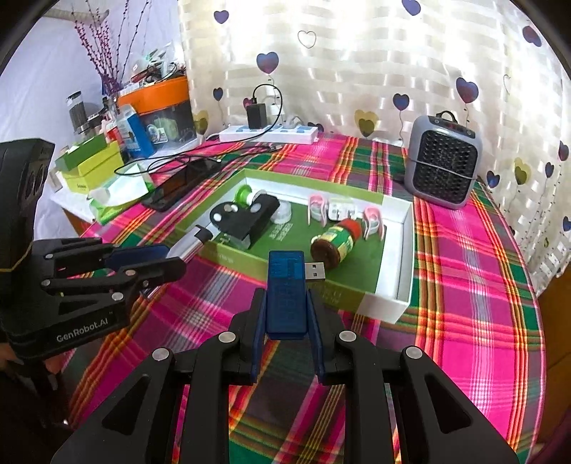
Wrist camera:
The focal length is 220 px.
Can you tell how far the blue USB stick at (287, 293) is from the camera? Reply in plain English.
=> The camera sees the blue USB stick at (287, 293) at a depth of 11.5 cm.
in the picture how much farther away pixel (324, 197) is than pixel (296, 394)
Reply in plain English.
=> The camera's distance to pixel (324, 197) is greater than its distance to pixel (296, 394) by 15.0 cm.
The blue USB stick at (287, 293) is how far from pixel (320, 315)? Reply in plain English.
=> The distance of pixel (320, 315) from the blue USB stick at (287, 293) is about 2.7 cm.
How much deeper does pixel (156, 181) sit in the image than pixel (396, 314)? Reply in plain English.
=> The front-to-back separation from pixel (396, 314) back to pixel (156, 181) is 23.6 cm.
Please report the distance between the lens and pixel (370, 188). Reply in plain English.
=> The range from the camera to pixel (370, 188) is 31.8 cm.
Estimate the camera's range to pixel (320, 315). Reply in plain English.
=> The depth at pixel (320, 315) is 9.3 cm.
